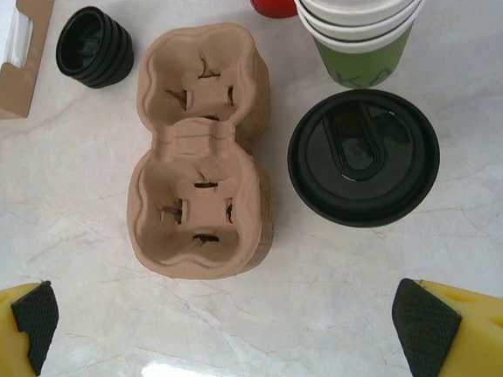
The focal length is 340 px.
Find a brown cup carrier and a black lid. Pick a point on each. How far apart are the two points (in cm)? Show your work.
Brown cup carrier: at (200, 223), depth ≈ 29.8 cm
Black lid: at (364, 156), depth ≈ 20.4 cm
Difference across the image ≈ 11.6 cm
Depth difference = 29.8 - 20.4 = 9.4 cm
Straight-line distance = √(difference across the image² + depth difference²) = √(11.6² + 9.4²) = 14.9 cm
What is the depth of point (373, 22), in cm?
20.9
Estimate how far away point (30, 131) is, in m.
0.501
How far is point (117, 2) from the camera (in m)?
0.488
